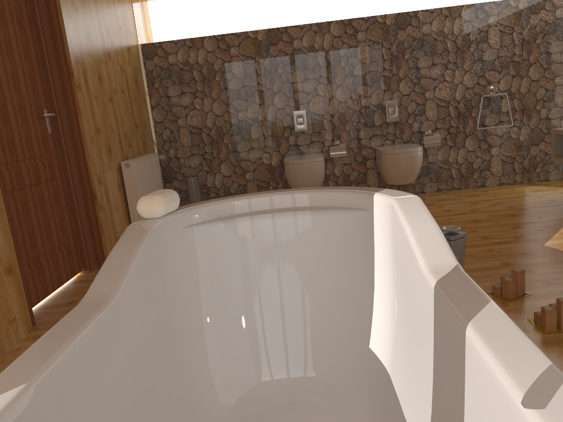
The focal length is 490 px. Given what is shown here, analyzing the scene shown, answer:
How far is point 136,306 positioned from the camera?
123 cm

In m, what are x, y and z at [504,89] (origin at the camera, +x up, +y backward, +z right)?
(1.14, -4.57, 2.09)

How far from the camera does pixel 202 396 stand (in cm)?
150

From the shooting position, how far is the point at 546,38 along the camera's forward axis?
14.6 ft

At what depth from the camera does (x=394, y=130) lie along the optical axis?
4689 mm

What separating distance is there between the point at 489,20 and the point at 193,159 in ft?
10.0

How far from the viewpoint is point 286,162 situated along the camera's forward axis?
4.36 metres

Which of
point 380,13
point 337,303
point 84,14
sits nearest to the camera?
point 337,303

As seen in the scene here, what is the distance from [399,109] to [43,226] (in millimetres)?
3245

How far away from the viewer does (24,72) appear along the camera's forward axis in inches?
116

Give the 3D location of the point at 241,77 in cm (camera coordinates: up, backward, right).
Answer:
(127, -464, -38)

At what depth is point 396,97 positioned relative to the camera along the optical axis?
4.62 meters

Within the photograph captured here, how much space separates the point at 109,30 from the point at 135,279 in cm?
331

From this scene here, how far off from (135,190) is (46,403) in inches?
126

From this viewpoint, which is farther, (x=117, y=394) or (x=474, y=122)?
(x=474, y=122)

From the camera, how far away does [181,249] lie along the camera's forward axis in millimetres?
1555

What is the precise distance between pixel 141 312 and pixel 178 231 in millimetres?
353

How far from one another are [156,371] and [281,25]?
12.8 feet

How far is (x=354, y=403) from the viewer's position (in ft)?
4.96

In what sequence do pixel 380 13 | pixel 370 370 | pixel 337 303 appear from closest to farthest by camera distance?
pixel 370 370 → pixel 337 303 → pixel 380 13

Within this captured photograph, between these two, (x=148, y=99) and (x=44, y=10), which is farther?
(x=148, y=99)

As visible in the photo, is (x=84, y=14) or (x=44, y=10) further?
(x=84, y=14)

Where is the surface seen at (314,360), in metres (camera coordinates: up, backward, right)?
(-0.51, -1.65, 0.11)
